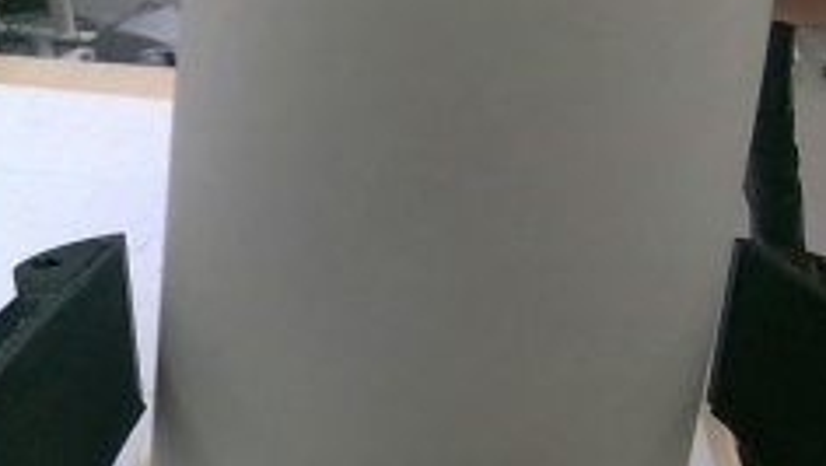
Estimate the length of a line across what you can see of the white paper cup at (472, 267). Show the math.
Physical size ≈ 6.1 cm
Endpoints: (165, 238), (719, 291)
Size in pixels = sqrt((719 - 165)^2 + (291 - 238)^2) = 557 px
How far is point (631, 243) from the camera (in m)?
0.071
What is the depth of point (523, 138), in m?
0.066
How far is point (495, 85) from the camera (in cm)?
6.4
